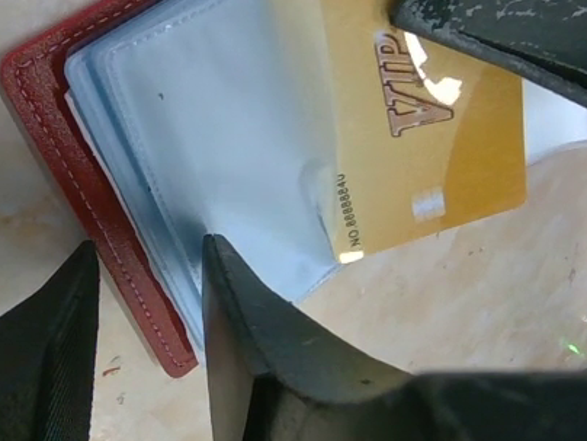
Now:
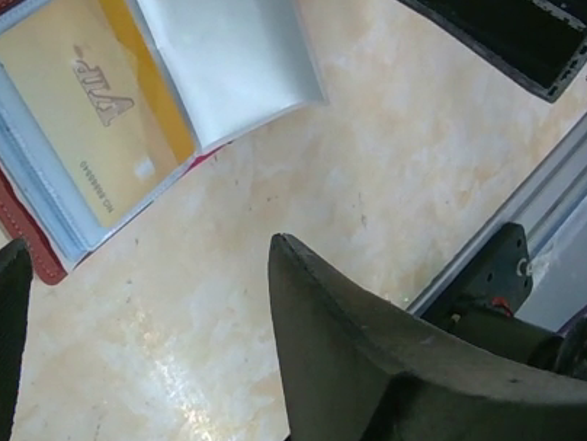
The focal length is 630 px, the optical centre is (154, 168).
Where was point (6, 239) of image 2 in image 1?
[128, 315]
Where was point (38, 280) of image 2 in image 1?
[159, 369]
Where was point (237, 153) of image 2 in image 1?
hidden
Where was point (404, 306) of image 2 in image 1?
[582, 369]
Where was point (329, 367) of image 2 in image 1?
on the gripper
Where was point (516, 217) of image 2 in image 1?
out of view
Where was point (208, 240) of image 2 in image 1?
[384, 306]
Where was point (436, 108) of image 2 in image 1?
out of view
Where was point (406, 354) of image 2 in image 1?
on the gripper
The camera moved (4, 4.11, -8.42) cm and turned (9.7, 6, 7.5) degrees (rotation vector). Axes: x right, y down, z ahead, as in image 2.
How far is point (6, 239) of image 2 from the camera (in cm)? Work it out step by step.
In image 1: (128, 315)
Lens distortion: small
With the camera's turn undone = (128, 315) rotated by (-9.7, -6, -7.5) degrees = (86, 442)
Parallax in y = 442 - 239 = 203 px
Pixels from centre = 442 - 168 = 274 px
Depth = (focal length * move down - pixels from centre * move ahead) / parallax = (630 * 4.11 - 274 * (-8.42)) / 203 = (2589.3 - (-2307.08)) / 203 = 4896.38 / 203 = 24.1 cm
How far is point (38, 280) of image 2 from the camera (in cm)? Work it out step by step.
In image 1: (159, 369)
Lens distortion: small
With the camera's turn undone = (159, 369) rotated by (-9.7, -6, -7.5) degrees = (126, 497)
Parallax in y = 497 - 280 = 217 px
Pixels from centre = 497 - 168 = 329 px
Depth = (focal length * move down - pixels from centre * move ahead) / parallax = (630 * 4.11 - 329 * (-8.42)) / 217 = (2589.3 - (-2770.18)) / 217 = 5359.48 / 217 = 24.7 cm
